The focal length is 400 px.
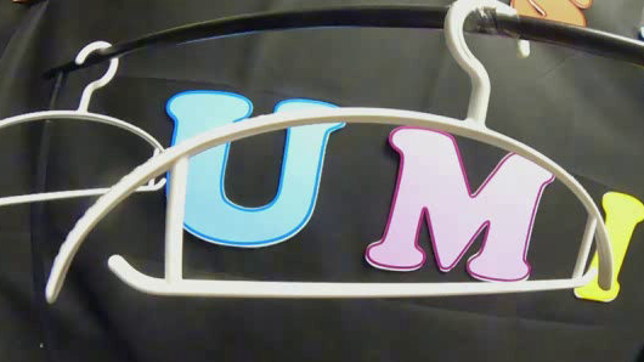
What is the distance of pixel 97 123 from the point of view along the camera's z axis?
2.359 ft

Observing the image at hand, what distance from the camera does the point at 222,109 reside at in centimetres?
72.7

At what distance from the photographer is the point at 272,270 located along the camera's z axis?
72.6 centimetres

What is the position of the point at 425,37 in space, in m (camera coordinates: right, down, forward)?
(0.190, -0.343, 0.728)

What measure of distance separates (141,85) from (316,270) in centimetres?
56.4

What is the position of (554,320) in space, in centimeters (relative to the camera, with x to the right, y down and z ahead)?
(52.9, 34.2, 71.3)

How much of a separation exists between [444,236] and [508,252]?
15.2cm

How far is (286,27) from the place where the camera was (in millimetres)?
242

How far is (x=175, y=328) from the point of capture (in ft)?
2.315

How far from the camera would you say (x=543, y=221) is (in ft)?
2.369

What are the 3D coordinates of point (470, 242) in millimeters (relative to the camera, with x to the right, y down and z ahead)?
(301, 135, 735)

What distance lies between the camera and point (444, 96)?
0.728 meters

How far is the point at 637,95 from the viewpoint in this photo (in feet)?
2.278

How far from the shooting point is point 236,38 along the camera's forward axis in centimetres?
72.8

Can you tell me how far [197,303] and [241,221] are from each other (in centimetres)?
19.9

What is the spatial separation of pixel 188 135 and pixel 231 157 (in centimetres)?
10.2

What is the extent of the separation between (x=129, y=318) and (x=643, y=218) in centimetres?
121.7

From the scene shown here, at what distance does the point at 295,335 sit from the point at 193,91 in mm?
579
